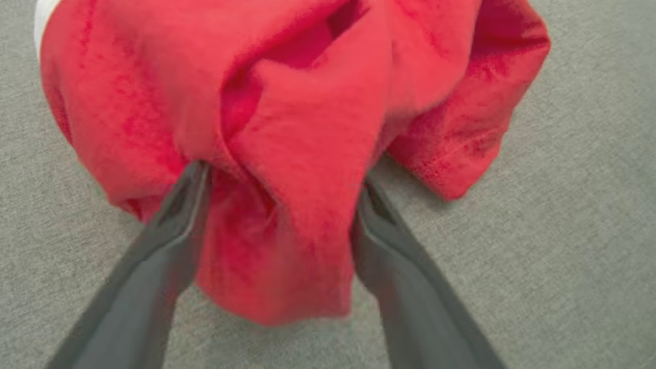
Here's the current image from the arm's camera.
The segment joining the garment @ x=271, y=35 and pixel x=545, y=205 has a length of one hundred sixty millimetres.
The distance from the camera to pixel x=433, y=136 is one hundred seventy-one millimetres.
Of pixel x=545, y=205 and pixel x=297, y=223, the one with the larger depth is pixel x=545, y=205.
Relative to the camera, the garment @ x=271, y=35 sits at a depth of one hundred millimetres.
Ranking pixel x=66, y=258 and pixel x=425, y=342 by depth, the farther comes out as pixel x=66, y=258.
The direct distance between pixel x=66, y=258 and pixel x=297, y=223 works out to one hundred fifteen millimetres.
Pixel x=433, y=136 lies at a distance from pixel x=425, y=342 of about one hundred fifteen millimetres.
